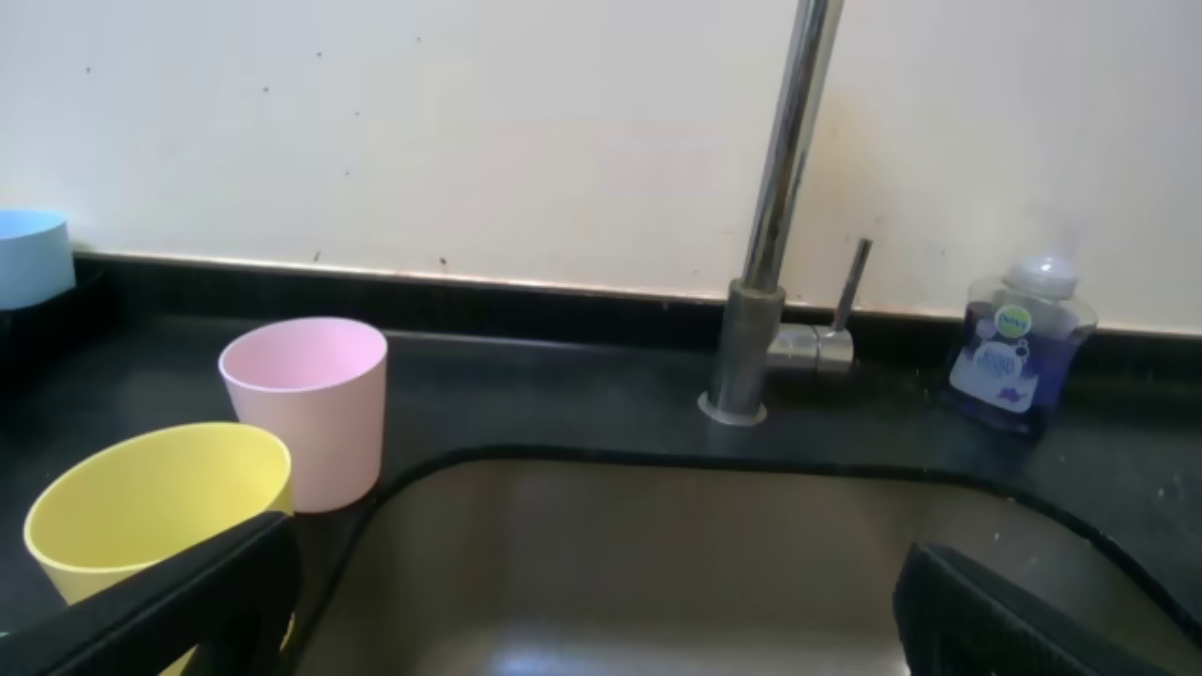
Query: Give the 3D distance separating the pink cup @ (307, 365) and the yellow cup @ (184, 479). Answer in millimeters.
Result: Close to 97 millimeters.
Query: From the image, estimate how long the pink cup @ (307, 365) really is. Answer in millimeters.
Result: Probably 102 millimeters.
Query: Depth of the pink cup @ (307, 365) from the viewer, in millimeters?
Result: Roughly 338 millimeters.
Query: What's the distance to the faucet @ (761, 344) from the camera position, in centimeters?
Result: It's about 39.8 centimeters away.
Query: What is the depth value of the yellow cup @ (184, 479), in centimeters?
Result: 25.2 centimeters.
